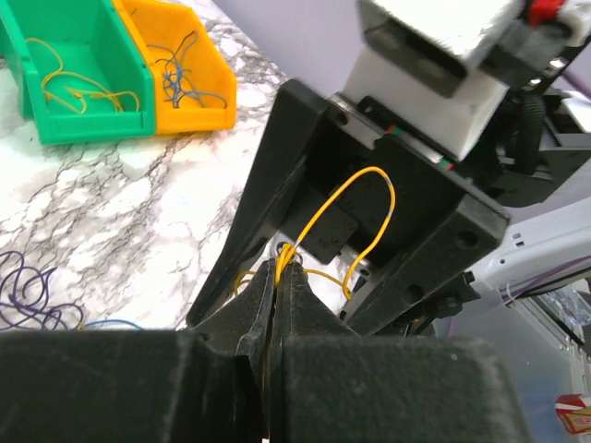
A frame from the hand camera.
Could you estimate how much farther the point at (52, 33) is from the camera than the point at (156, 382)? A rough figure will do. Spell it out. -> Forty centimetres
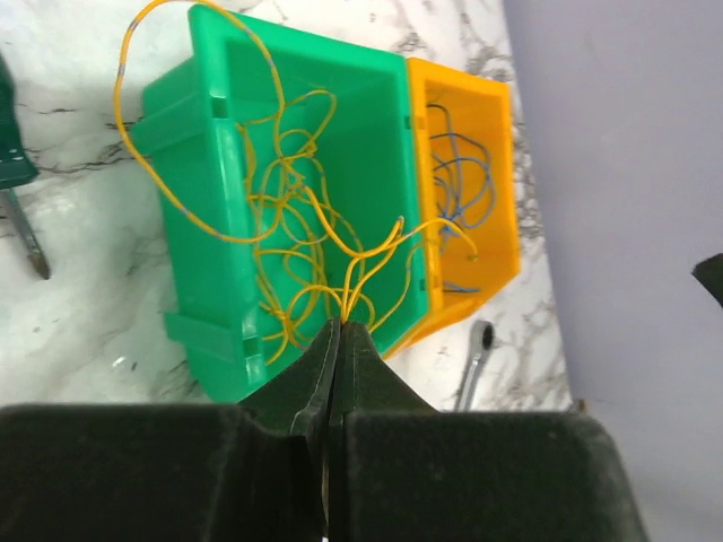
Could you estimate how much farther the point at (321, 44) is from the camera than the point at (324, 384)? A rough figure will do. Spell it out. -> Ten centimetres
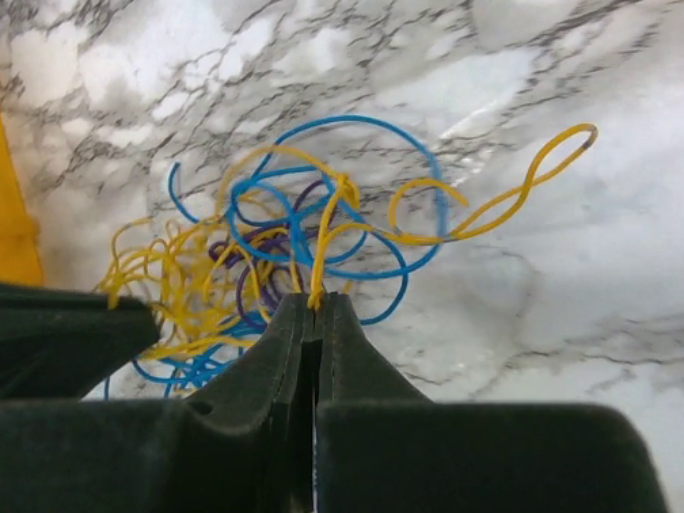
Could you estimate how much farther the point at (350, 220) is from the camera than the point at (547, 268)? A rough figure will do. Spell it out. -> Three centimetres
